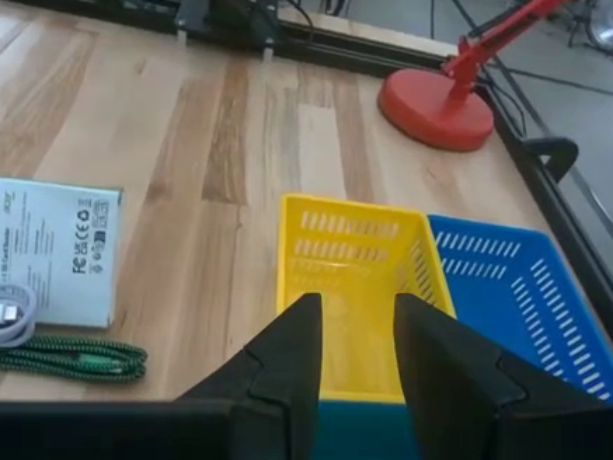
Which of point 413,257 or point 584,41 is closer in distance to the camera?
point 413,257

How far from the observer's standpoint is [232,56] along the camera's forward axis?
1.869ft

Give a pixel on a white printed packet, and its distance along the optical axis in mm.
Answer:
(7,243), 261 mm

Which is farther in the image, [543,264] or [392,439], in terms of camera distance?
[543,264]

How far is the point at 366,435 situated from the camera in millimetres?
248

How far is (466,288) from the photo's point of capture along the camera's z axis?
0.384 m

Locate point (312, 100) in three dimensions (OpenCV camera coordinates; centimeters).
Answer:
(0.7, -15.4, 54.3)

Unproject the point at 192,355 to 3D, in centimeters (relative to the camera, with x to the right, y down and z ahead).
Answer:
(-7.2, 8.0, 29.1)

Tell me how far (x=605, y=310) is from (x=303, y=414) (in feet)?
1.394

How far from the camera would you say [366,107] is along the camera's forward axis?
0.564m

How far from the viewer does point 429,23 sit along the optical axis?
11.113ft

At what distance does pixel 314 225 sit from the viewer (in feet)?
1.135

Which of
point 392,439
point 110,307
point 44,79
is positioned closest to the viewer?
point 392,439

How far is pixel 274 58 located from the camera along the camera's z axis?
594 mm

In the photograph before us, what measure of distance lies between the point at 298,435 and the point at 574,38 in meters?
5.054

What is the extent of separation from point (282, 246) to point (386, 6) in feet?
11.811

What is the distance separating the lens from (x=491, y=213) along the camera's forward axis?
47.2cm

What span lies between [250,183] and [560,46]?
14.605ft
